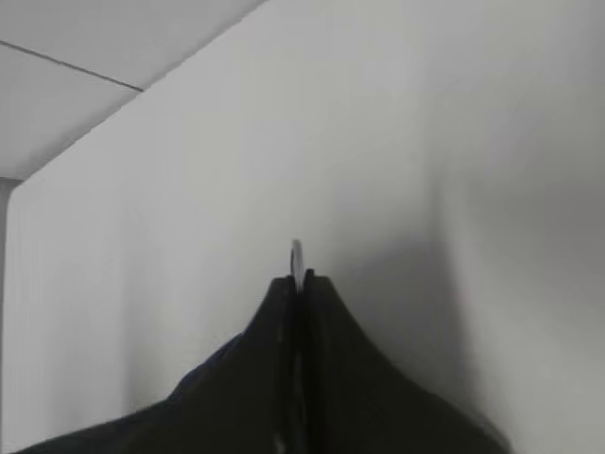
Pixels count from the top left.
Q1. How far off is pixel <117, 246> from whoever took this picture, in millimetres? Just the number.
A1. 439

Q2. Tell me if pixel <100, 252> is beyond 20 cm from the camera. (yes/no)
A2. yes

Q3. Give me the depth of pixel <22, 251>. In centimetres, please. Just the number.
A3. 60.3

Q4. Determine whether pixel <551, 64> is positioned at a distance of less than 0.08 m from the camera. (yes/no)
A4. no

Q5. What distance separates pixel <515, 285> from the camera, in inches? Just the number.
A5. 7.9

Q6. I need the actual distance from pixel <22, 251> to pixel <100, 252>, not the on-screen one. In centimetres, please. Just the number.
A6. 21.6

